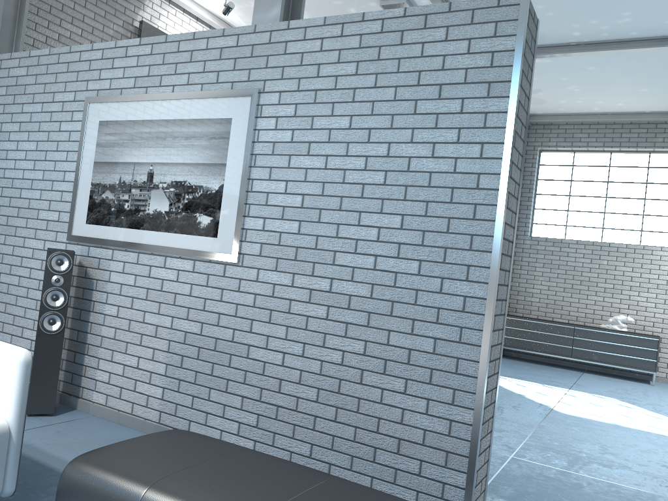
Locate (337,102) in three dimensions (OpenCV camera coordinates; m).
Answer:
(0.02, -0.79, 3.09)

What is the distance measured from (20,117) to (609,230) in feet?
27.4

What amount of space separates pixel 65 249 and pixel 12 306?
0.69m

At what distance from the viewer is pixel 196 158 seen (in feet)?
11.5

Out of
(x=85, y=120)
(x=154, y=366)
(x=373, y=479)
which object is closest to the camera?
(x=373, y=479)

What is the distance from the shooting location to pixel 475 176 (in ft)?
8.86

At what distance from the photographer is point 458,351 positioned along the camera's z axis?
267 centimetres

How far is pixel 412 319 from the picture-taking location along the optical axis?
2792 mm

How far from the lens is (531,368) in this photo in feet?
27.5

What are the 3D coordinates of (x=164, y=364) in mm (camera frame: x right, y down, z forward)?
(-1034, 697, 3520)

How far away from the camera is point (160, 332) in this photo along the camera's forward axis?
356 centimetres

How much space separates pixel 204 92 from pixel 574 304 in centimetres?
755

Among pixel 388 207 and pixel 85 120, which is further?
pixel 85 120

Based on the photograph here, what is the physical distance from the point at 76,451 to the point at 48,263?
3.87 feet

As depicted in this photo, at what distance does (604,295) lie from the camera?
9009 millimetres

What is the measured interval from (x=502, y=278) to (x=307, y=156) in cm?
121

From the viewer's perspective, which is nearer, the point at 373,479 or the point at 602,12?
the point at 373,479

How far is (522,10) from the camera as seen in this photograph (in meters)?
2.65

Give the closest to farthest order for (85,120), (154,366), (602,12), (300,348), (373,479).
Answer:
(373,479), (300,348), (154,366), (85,120), (602,12)

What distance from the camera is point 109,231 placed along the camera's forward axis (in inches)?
150

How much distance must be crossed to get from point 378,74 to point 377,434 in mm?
1819

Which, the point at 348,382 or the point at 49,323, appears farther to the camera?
the point at 49,323

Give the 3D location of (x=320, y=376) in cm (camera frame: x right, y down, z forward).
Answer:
(-7, 65, 301)
